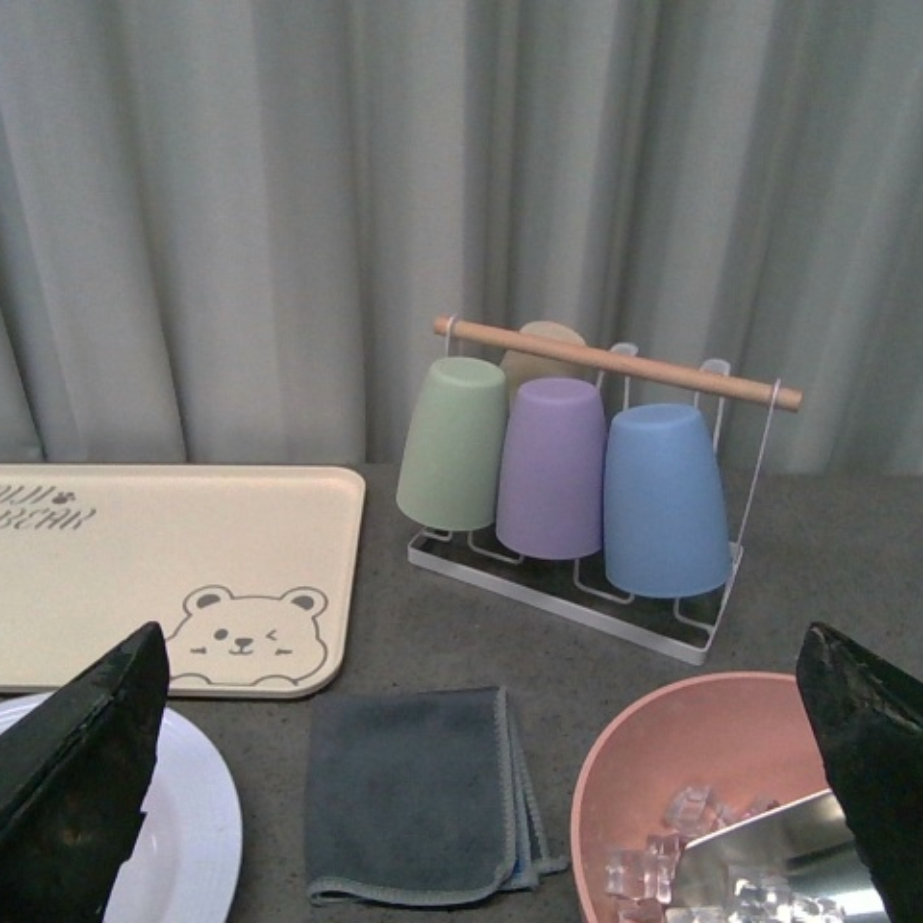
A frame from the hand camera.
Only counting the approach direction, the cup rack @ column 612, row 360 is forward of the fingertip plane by 0.408 m.
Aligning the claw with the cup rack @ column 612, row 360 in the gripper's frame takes 0.130 m right and 0.123 m down.
